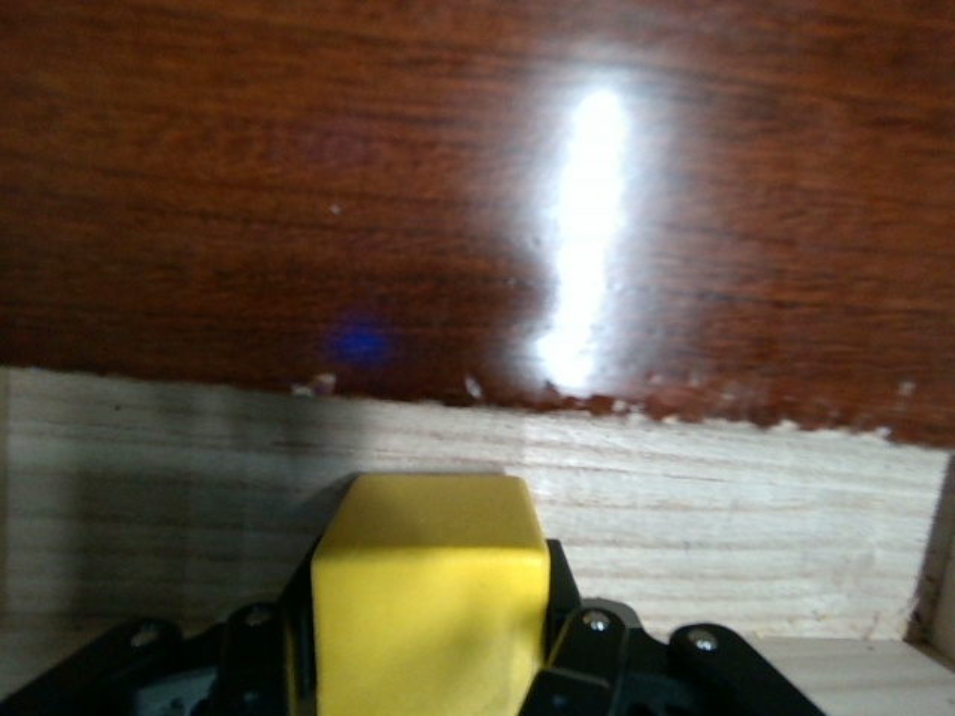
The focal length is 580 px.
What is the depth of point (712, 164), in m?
0.085
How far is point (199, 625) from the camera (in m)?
0.170
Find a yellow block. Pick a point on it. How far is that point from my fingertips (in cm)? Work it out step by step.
Where the fingertips would meet: pixel (443, 570), depth: about 16.4 cm
Yellow block: pixel (433, 563), depth: about 12.0 cm
Ahead = object depth - fingertip depth = 12.0 - 16.4 = -4.4 cm
Right of the fingertips: about 0.1 cm
Down from the fingertips: about -1.8 cm
Total distance = sqrt(ahead^2 + right^2 + down^2) = sqrt((-4.4)^2 + 0.1^2 + (-1.8)^2) = 4.8 cm
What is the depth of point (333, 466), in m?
0.169
